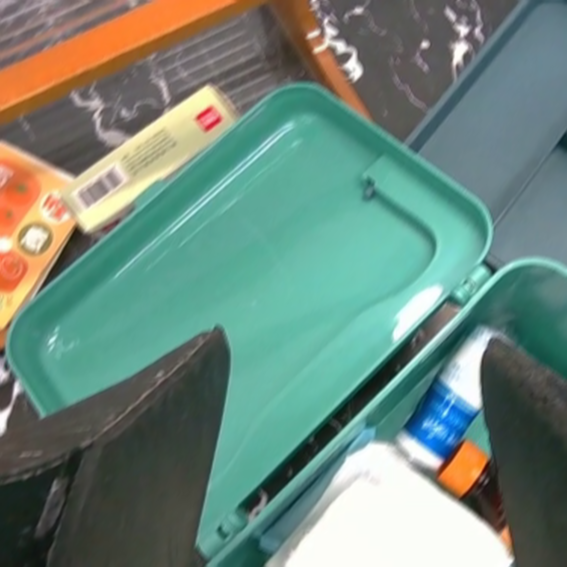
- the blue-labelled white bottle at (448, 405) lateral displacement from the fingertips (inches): right 2.0
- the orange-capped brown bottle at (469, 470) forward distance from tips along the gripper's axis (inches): 1.7
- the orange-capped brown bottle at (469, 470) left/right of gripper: right
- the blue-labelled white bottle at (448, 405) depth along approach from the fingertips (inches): 2.8
